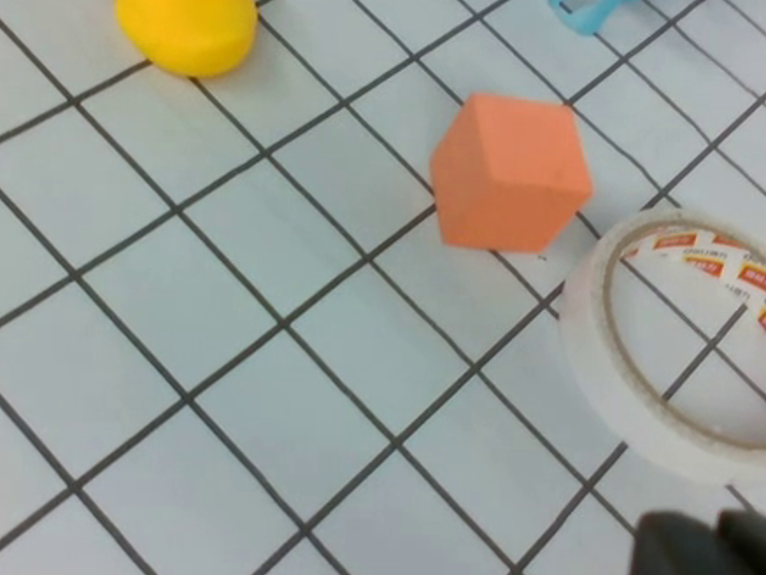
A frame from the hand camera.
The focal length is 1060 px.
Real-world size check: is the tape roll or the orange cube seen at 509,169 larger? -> tape roll
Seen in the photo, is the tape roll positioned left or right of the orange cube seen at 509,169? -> right
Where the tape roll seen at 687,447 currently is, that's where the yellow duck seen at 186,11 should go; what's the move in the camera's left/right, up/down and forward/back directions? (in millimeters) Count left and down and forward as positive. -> [-154, 137, -14]
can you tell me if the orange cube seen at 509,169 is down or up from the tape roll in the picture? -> up
